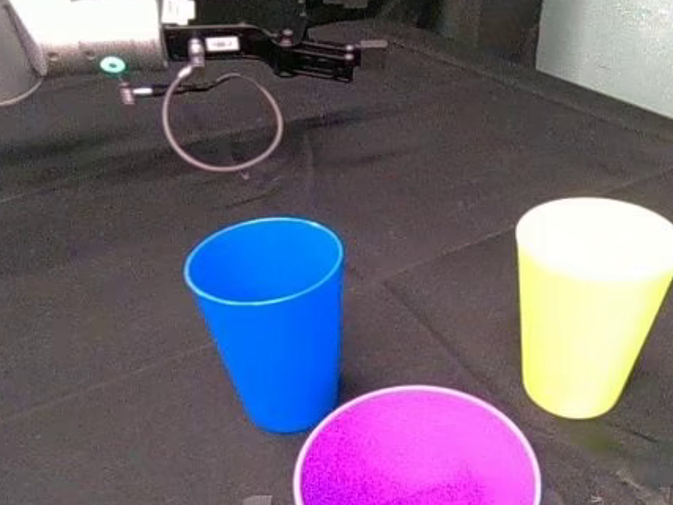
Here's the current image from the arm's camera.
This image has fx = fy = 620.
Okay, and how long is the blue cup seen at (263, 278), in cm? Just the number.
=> 9.3
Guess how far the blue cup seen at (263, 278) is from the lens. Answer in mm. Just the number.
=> 286
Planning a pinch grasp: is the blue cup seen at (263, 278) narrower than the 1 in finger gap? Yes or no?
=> No
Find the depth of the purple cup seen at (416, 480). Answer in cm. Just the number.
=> 18.9
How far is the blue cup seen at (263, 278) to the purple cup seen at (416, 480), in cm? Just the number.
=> 13.3
